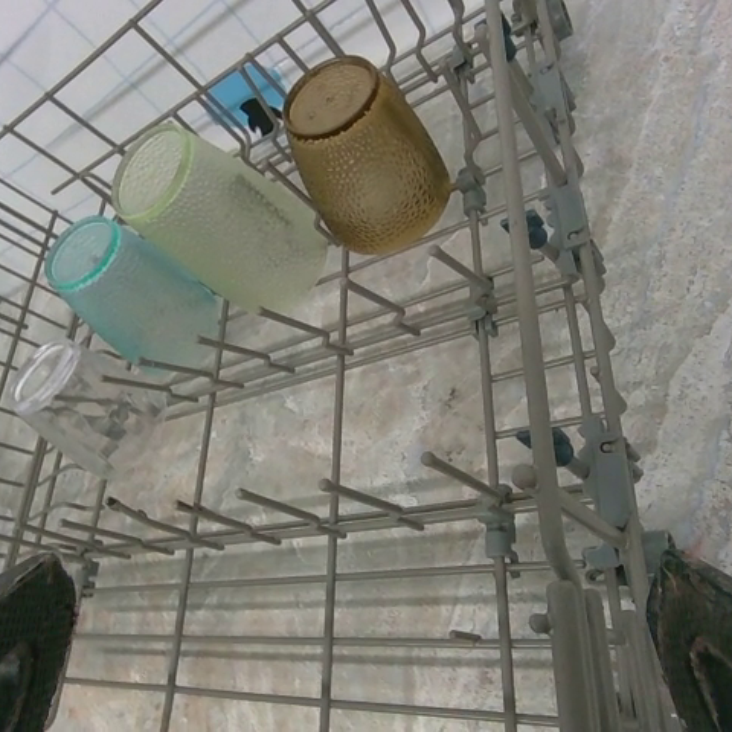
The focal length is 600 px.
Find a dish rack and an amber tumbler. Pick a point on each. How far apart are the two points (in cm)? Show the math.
Dish rack: at (433, 571), depth: about 27.0 cm
Amber tumbler: at (365, 153), depth: about 27.7 cm
Difference across the image: about 19.4 cm
Depth difference = 27.7 - 27.0 = 0.7 cm
Straight-line distance = sqrt(difference across the image^2 + depth difference^2) = sqrt(19.4^2 + 0.7^2) = 19.4 cm
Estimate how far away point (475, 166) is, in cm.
32.9
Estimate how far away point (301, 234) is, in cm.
36.2
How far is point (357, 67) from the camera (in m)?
0.275
